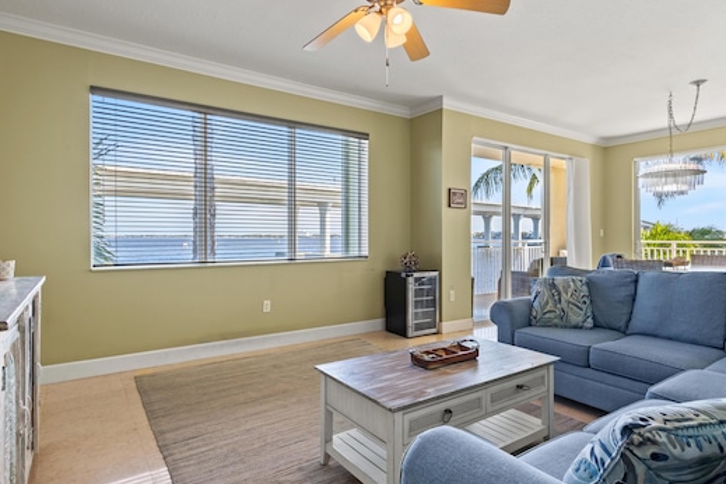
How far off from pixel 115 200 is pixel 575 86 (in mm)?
4545

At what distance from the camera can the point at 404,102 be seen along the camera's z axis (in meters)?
5.10

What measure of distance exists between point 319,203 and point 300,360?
1726mm

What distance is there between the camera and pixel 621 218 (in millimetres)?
6819

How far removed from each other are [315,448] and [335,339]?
92.2 inches

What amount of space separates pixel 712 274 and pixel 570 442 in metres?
2.04

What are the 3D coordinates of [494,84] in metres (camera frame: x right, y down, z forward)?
(1.37, -1.64, 4.42)

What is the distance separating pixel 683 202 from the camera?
20.6ft

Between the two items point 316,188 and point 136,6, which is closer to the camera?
point 136,6

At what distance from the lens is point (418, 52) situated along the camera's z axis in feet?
8.71

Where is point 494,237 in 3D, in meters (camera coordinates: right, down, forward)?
(1.76, -0.07, 5.64)

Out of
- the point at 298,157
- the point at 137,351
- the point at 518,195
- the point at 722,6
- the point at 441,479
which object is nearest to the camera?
the point at 441,479

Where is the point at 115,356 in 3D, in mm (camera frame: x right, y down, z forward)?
(-2035, 940, 3557)

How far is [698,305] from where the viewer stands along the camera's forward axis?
8.57 feet

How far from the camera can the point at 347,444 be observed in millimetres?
2074

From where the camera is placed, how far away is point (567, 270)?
344 centimetres

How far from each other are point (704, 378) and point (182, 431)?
274cm

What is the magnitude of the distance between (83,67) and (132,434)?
9.20 feet

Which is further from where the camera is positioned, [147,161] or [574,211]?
[574,211]

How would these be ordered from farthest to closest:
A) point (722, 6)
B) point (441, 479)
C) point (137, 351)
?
point (137, 351) → point (722, 6) → point (441, 479)

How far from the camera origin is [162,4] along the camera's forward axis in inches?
117

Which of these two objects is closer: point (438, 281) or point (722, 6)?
point (722, 6)

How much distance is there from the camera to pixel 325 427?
2.08 m
